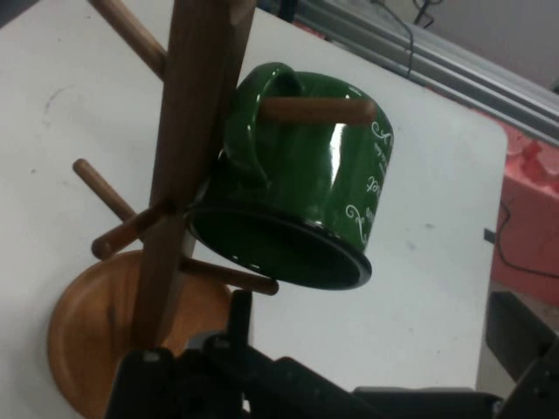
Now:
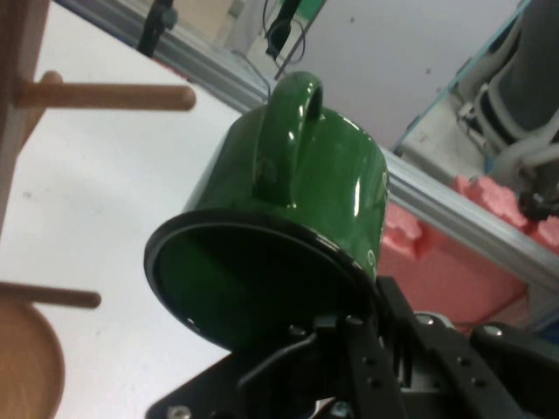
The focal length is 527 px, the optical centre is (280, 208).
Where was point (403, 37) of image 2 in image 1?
out of view
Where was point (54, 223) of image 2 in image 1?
hidden
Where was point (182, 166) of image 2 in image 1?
hidden
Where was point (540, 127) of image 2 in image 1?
out of view
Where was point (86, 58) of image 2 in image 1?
hidden
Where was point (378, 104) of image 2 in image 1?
[535, 36]
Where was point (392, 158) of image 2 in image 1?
[554, 96]
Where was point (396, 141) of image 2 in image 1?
[558, 76]
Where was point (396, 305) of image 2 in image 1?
on the gripper
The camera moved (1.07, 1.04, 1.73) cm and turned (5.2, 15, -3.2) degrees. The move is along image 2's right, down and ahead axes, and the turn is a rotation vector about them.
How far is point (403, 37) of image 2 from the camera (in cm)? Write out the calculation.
In image 1: out of view, so can't triangulate
Depth ≈ 108.8 cm
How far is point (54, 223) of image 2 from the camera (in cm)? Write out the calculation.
In image 1: hidden, so can't triangulate
Depth ≈ 49.4 cm
